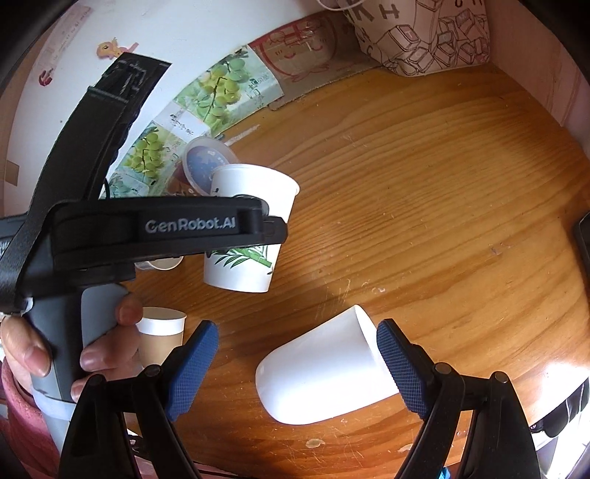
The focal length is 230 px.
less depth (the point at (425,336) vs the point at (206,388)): The point at (425,336).
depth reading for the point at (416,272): 16.0 cm.
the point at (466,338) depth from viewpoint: 12.9 cm.
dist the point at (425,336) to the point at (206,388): 23.7 cm.
